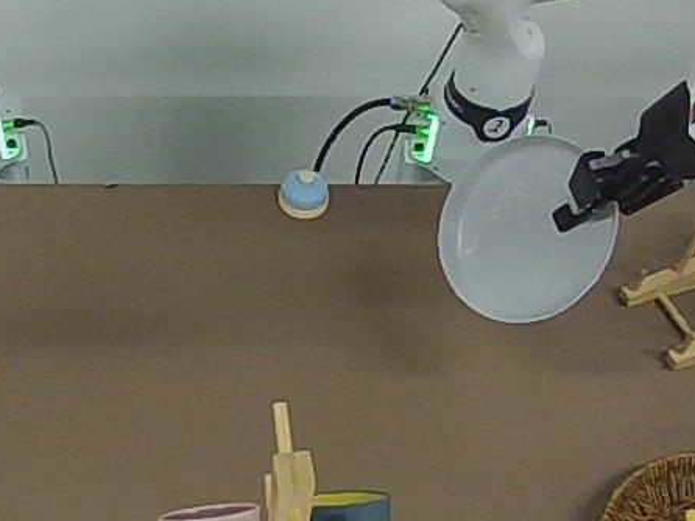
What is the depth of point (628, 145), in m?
0.828
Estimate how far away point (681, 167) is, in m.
0.807
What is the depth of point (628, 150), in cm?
82.9
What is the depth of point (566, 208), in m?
0.911
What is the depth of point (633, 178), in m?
0.846
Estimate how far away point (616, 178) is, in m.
0.850
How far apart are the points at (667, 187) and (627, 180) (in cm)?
7.0
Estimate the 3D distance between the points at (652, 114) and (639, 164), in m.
0.043
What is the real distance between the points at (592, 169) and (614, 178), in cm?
3.1
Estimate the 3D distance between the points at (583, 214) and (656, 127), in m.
0.118
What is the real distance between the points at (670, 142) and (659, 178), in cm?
6.3
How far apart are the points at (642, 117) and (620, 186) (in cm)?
6.5
